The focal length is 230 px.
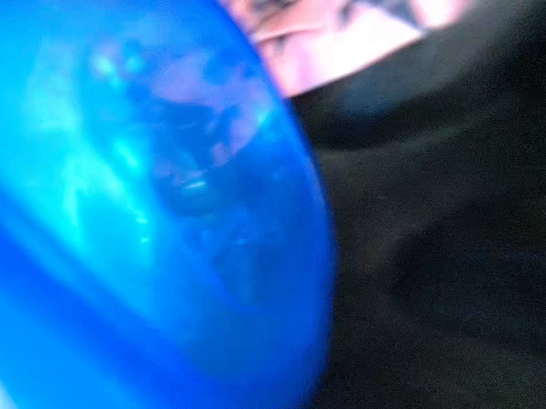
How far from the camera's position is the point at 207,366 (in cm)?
7.0

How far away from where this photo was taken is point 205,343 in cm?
6.2

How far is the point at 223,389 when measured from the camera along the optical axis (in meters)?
0.065

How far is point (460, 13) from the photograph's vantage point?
0.254 ft

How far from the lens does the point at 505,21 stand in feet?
0.240

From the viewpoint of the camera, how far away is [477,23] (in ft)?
0.248

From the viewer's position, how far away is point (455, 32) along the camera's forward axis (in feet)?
0.255

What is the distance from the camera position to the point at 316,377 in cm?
6.7
